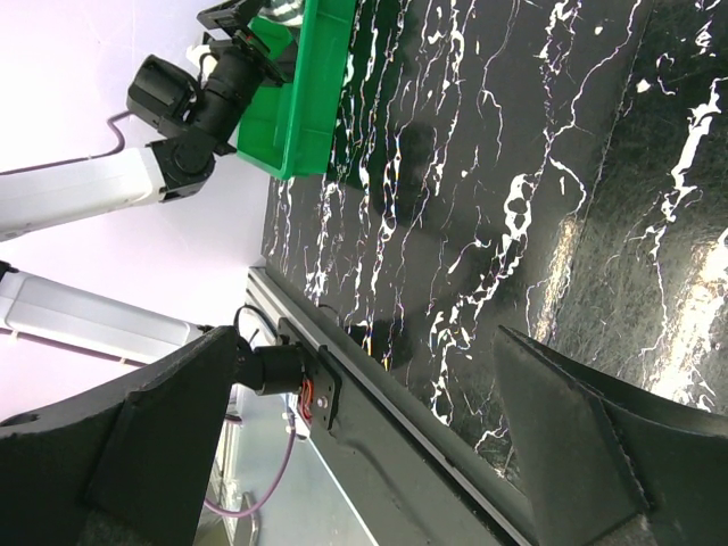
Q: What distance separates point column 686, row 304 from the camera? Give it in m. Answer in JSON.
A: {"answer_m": 0.213}
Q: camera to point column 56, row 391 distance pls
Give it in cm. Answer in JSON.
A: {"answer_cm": 74.5}
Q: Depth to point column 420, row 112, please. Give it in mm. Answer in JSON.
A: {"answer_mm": 398}
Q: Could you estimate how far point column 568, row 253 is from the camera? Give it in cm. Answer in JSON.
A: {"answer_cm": 26.9}
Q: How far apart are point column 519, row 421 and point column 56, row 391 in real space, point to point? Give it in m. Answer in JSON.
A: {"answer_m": 0.856}
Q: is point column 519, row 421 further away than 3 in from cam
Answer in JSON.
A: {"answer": true}
